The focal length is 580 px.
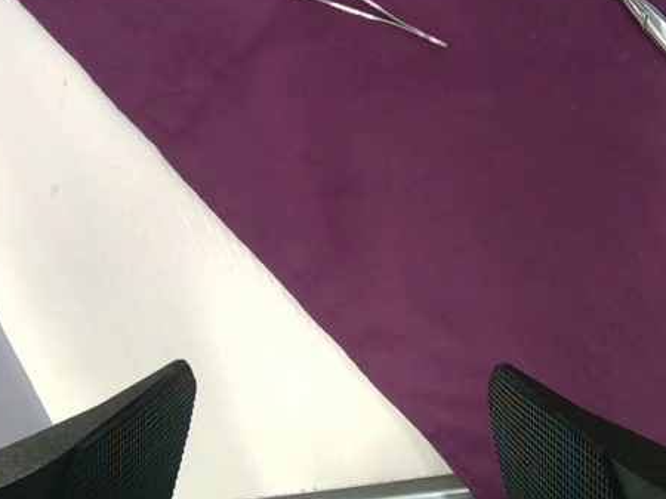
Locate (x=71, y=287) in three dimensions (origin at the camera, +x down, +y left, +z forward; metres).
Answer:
(0.021, 0.141, 0.313)

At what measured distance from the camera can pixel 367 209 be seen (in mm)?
264

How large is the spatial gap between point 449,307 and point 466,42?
11.5 cm

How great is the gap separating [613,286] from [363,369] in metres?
0.12

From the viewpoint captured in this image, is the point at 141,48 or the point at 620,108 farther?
the point at 141,48

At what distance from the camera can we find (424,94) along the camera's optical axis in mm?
245

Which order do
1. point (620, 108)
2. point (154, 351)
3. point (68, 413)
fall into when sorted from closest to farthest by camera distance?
point (620, 108), point (154, 351), point (68, 413)

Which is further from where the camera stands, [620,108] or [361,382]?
[361,382]

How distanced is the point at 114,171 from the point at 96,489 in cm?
22.3

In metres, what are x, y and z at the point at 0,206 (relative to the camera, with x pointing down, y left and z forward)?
(-0.022, 0.174, 0.306)

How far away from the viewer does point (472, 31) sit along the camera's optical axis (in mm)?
234

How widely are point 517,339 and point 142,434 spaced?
0.20 m

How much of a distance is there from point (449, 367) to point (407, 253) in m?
0.06

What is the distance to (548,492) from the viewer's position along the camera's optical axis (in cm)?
10.0

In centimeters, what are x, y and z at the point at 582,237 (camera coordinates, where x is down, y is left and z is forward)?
(-0.5, -10.8, 24.8)

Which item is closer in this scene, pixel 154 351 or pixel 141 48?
pixel 141 48

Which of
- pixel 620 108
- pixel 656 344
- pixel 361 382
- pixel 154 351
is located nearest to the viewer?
pixel 620 108

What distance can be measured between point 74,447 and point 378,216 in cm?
19.3

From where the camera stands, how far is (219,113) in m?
0.26

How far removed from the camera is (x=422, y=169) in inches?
10.00

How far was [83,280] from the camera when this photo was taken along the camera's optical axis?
310 millimetres

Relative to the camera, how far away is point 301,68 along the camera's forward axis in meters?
0.25

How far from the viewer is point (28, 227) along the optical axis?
307 mm
